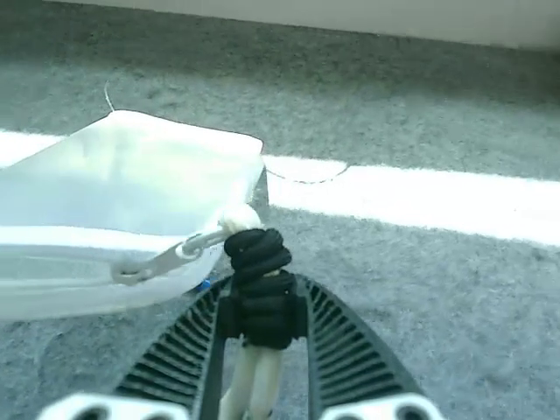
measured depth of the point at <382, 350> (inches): 4
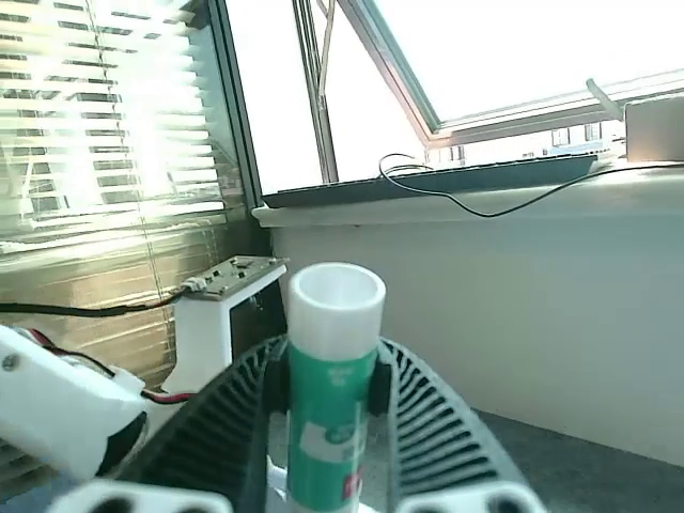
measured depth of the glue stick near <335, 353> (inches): 4
